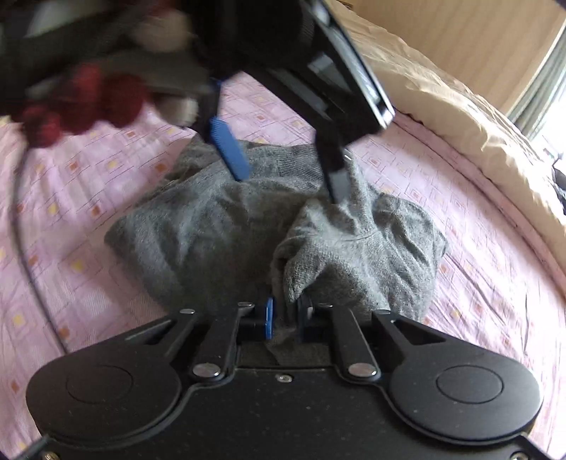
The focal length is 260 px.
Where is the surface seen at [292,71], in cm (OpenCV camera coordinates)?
(0.3, -7.7, 10.9)

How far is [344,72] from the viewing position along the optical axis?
0.098 m

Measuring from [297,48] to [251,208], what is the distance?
15.4 cm

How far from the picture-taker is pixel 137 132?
0.914 feet

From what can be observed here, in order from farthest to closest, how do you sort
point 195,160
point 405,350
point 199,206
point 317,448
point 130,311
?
point 195,160, point 199,206, point 130,311, point 405,350, point 317,448

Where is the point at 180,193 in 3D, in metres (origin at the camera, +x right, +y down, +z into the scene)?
(-0.091, -0.035, 0.212)

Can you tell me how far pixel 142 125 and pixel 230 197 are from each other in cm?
18.2

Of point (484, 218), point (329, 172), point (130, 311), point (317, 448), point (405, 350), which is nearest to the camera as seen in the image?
point (317, 448)

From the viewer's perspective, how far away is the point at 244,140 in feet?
1.040

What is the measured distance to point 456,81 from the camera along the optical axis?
71.9cm

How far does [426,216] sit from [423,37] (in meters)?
1.969

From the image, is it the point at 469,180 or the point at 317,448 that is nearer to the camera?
the point at 317,448

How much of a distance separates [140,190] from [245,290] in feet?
0.496

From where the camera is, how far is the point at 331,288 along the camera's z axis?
0.482 feet

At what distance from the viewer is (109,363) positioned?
0.169 ft

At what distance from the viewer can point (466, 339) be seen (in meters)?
0.243

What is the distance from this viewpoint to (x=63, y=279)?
0.546 feet

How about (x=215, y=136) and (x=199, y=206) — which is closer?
(x=215, y=136)

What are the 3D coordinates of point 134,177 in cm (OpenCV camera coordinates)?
(-16.0, -6.0, 24.2)

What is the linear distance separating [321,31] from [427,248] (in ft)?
0.757

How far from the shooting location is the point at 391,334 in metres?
0.073

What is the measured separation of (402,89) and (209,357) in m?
0.567

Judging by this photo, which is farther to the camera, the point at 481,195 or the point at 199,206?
the point at 481,195
